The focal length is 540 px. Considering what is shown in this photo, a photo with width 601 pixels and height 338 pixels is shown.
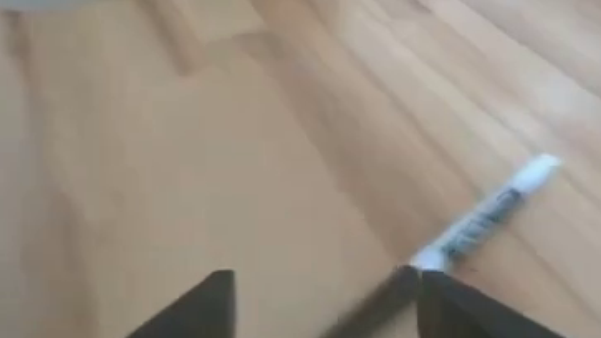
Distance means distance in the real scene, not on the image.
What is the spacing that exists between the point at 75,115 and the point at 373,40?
16.7cm

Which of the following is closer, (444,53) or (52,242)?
(52,242)

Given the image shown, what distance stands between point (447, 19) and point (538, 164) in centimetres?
13.1

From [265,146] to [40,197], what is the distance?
0.10m

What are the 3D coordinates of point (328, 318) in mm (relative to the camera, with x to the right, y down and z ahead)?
(10, 53, 186)

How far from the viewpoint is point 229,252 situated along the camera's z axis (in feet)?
0.68

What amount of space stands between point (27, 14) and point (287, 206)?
236 mm

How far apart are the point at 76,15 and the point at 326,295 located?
254mm

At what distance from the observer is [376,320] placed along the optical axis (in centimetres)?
18.1

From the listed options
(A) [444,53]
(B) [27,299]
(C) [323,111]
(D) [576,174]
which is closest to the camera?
(B) [27,299]

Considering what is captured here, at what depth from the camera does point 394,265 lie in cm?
20.2

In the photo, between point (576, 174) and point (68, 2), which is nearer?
point (576, 174)

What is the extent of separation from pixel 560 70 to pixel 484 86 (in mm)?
45

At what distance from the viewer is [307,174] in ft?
0.78

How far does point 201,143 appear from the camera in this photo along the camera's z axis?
0.827 feet

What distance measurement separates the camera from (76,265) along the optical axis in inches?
8.00

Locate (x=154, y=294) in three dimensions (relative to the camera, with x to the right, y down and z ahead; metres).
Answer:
(-0.054, 0.046, 0.194)

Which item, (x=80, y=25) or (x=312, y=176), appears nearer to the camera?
(x=312, y=176)

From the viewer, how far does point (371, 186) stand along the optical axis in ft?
0.76

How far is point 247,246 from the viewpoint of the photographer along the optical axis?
209 millimetres

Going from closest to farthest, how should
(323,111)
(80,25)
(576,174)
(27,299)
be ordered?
(27,299)
(576,174)
(323,111)
(80,25)

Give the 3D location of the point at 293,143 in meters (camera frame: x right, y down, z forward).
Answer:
(-0.003, -0.012, 0.251)

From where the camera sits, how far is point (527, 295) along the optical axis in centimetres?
19.3
